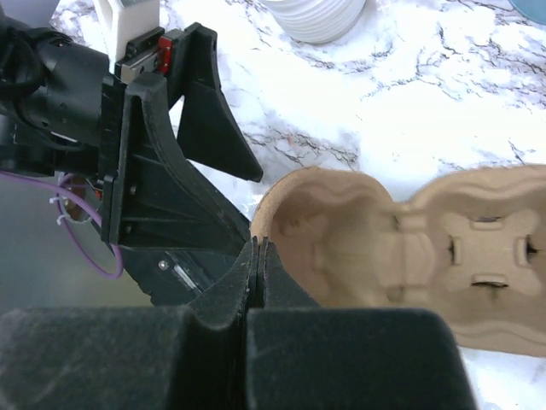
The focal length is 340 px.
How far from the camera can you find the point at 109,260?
43.6 centimetres

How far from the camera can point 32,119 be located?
0.196m

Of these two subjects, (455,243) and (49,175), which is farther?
(49,175)

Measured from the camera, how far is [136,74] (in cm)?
16.6

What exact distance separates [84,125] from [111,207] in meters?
0.055

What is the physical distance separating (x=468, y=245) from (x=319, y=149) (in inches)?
6.15

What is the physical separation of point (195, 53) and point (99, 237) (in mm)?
317

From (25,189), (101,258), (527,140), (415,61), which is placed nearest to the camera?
(527,140)

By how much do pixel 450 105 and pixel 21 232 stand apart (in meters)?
0.615

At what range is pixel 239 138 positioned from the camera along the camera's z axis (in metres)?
0.269

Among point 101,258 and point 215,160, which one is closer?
point 215,160

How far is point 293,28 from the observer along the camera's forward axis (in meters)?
0.305

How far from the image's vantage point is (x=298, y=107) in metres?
0.338

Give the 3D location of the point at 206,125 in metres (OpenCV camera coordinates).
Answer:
(-0.055, -0.064, 0.264)

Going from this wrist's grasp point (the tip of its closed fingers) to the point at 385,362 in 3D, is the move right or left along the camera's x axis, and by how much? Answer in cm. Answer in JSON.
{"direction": "right", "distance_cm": 1.6}

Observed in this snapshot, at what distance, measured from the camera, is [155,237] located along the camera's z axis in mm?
205

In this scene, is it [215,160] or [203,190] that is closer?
[203,190]

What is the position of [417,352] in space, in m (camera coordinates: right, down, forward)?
(0.014, 0.014, 0.032)

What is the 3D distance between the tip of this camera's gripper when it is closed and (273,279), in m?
0.050

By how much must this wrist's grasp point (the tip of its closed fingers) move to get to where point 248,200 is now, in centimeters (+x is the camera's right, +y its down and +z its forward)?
(-2.2, -2.6, 20.7)

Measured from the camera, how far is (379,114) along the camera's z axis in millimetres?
304

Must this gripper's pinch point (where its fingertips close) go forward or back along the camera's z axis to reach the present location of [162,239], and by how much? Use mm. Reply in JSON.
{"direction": "forward", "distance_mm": 57}

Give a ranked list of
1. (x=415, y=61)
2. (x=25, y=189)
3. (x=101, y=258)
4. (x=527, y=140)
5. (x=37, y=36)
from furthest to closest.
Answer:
(x=25, y=189) → (x=101, y=258) → (x=415, y=61) → (x=527, y=140) → (x=37, y=36)

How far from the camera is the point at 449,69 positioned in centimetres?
28.1

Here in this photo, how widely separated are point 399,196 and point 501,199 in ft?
0.292

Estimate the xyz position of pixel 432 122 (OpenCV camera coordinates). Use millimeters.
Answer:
(135, -72, 284)

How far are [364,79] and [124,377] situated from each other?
1.068 feet
